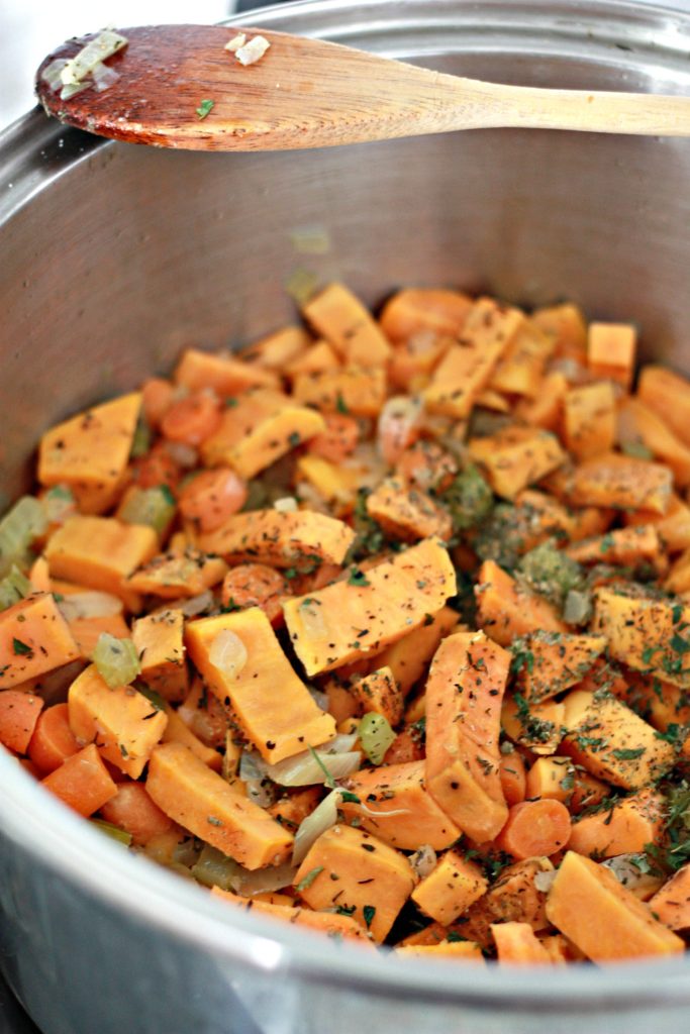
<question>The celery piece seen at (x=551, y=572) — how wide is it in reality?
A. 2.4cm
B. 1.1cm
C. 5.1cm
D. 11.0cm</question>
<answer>B.</answer>
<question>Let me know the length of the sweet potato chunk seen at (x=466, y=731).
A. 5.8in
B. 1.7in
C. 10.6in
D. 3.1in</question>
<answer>B.</answer>
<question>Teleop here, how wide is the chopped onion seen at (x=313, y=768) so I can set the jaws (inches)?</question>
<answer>0.3in</answer>
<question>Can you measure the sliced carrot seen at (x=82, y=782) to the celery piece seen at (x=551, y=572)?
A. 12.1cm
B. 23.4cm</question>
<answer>A.</answer>
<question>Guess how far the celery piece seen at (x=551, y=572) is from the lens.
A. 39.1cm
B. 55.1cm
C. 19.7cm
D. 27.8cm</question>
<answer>A.</answer>
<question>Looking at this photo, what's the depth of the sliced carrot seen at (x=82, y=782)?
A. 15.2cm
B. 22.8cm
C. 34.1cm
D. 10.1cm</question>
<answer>C.</answer>
